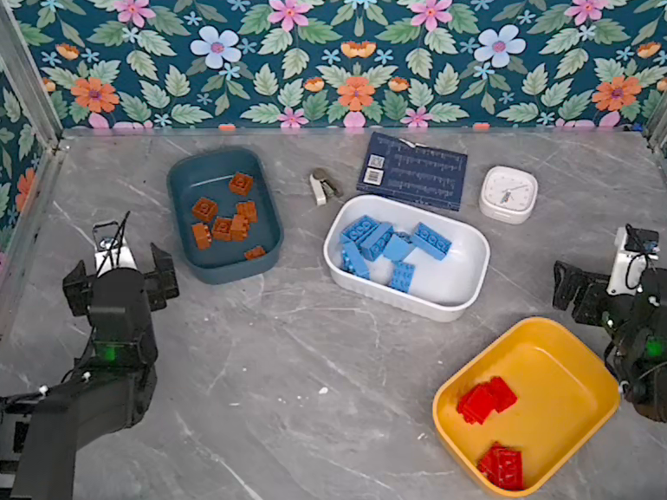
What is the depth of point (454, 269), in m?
1.027
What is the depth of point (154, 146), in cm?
120.6
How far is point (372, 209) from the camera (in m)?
1.050
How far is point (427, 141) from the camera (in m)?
1.202
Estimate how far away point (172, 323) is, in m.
0.969
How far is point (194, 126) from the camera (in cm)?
124.7
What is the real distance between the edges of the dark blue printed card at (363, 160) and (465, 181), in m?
0.187
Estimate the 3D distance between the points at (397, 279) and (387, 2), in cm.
45.2
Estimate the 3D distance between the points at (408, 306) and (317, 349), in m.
0.151
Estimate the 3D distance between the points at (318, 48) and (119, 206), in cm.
44.8
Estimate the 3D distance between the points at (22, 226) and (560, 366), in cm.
93.1
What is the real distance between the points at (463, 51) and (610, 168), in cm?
35.3
